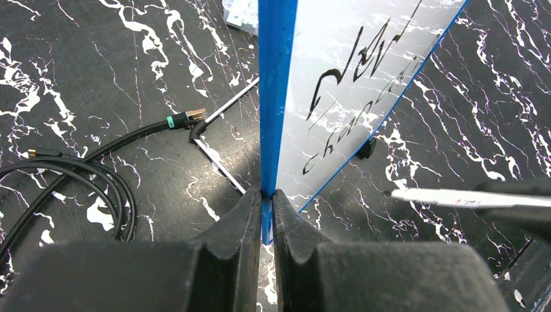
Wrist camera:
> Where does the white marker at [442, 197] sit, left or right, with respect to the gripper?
Easy: right.
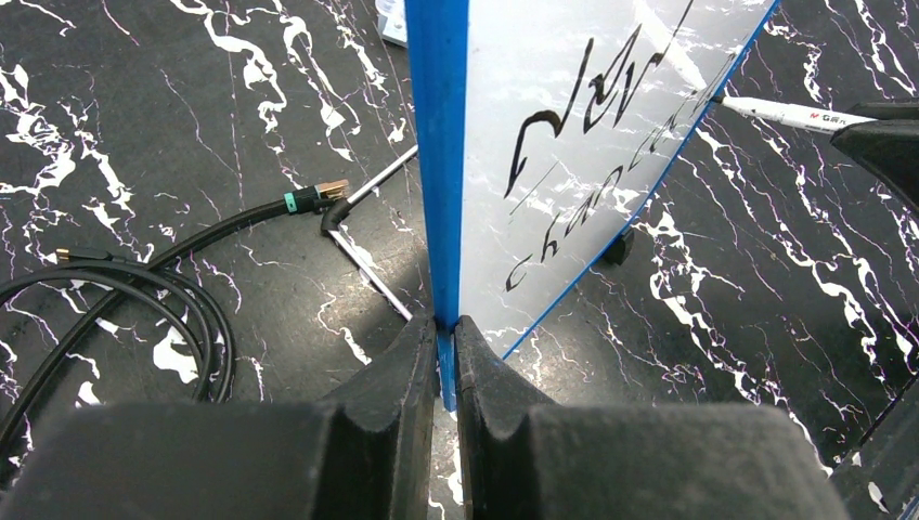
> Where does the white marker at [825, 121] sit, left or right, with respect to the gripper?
Easy: right.
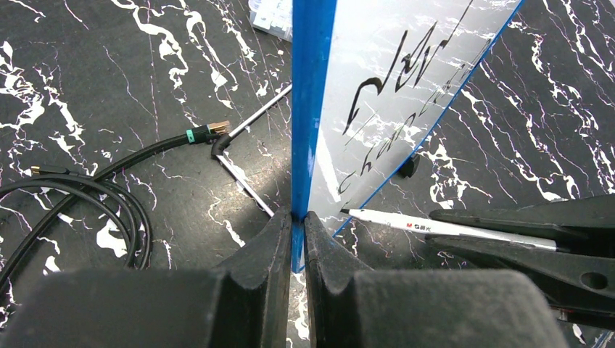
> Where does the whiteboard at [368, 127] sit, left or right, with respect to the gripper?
Easy: right.
